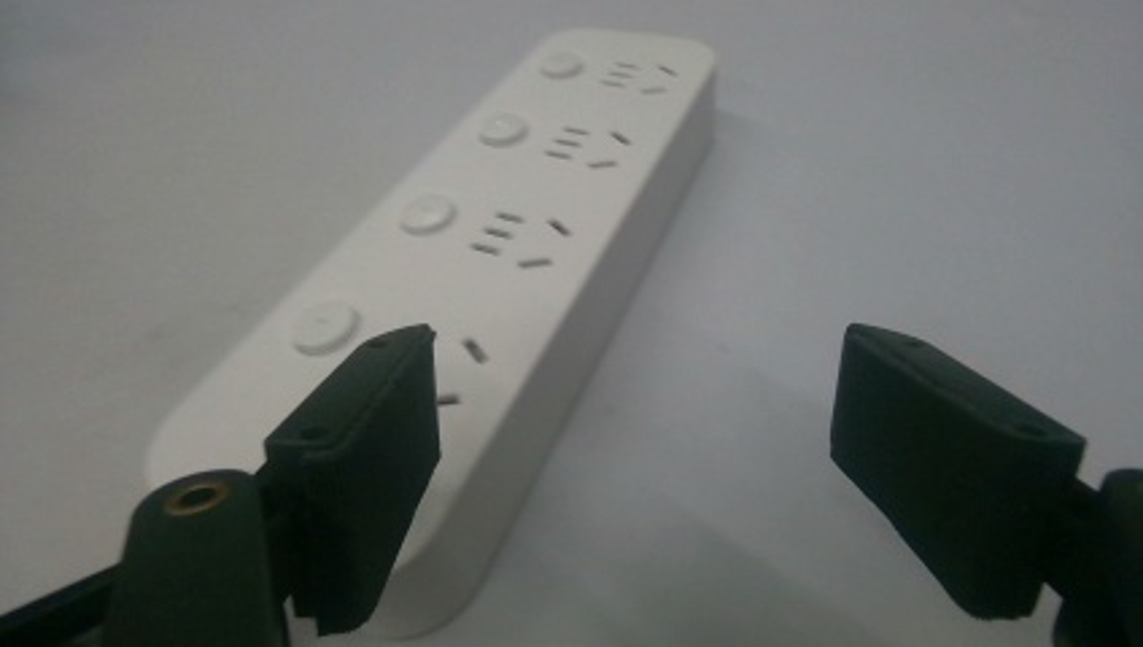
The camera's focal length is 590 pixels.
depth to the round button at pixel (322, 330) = 5.1 inches
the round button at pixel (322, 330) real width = 0.6 inches
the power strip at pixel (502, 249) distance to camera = 5.7 inches
